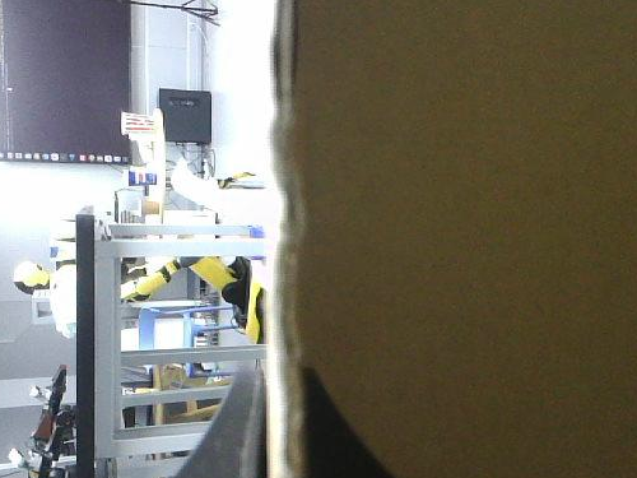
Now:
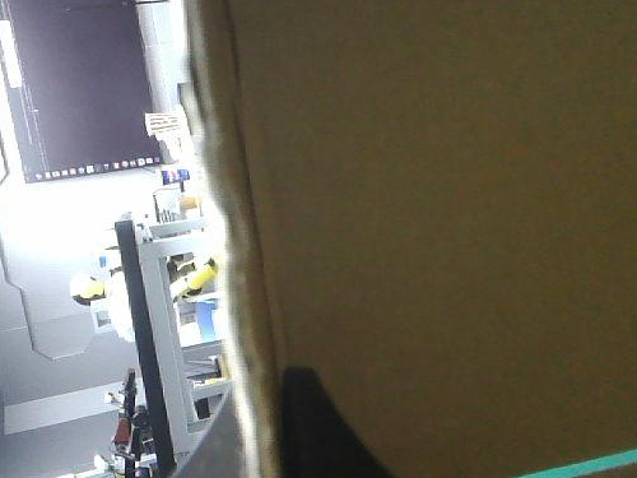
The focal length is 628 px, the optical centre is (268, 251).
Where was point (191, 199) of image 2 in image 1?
[154, 204]
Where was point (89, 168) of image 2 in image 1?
[54, 156]
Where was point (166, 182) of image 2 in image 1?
[131, 183]
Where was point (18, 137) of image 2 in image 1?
out of view
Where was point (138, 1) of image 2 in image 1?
[133, 1]
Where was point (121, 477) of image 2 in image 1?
[35, 475]
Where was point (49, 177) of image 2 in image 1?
[10, 158]
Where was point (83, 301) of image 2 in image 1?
[25, 289]
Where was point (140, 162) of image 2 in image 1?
[107, 159]
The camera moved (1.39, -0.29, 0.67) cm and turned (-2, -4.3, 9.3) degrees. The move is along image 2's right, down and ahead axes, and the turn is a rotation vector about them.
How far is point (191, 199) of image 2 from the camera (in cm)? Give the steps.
Match in image 1: (154, 204)
Lens distortion: small
Without the rotation = (154, 204) rotated by (2, 4.3, -9.3) degrees = (194, 198)
Disparity in x = 194 - 191 = 3 px, too small to triangulate
Depth by eye ≈ 350.2 cm
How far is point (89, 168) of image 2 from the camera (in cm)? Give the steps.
Match in image 1: (54, 156)
Lens distortion: small
Without the rotation = (54, 156) rotated by (2, 4.3, -9.3) degrees = (90, 168)
Disparity in x = 90 - 89 = 1 px, too small to triangulate
Depth by eye ≈ 588.1 cm
